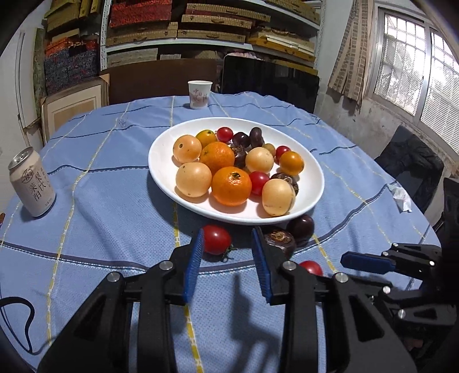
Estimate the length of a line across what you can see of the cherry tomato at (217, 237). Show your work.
True size ≈ 2.9 cm
Endpoints: (217, 225), (217, 256)
Size in the image = 256 - 225 = 31 px
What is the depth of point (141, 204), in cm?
20.0
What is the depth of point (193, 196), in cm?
19.2
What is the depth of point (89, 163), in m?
0.242
